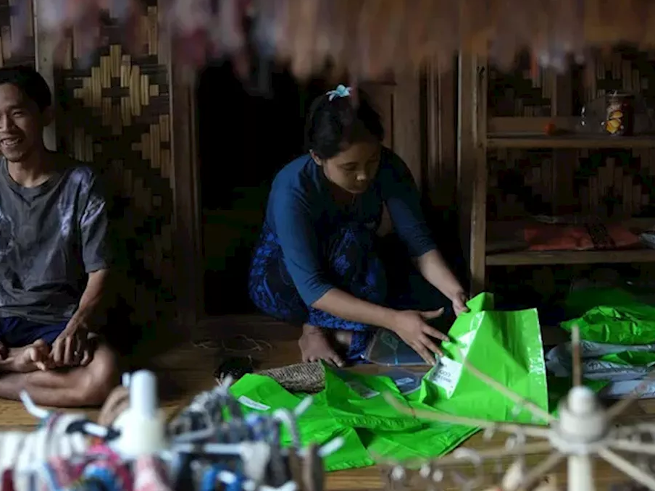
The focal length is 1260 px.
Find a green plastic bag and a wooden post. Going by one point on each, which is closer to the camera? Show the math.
Green plastic bag: at (435, 392), depth ≈ 359.8 cm
Wooden post: at (185, 195), depth ≈ 426.2 cm
Depths: 359.8 < 426.2
Closer to the camera: green plastic bag
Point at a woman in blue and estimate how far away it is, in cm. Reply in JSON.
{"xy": [348, 241], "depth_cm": 392.9}
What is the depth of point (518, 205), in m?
4.359
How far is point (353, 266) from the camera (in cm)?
394.6
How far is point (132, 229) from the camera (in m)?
4.272
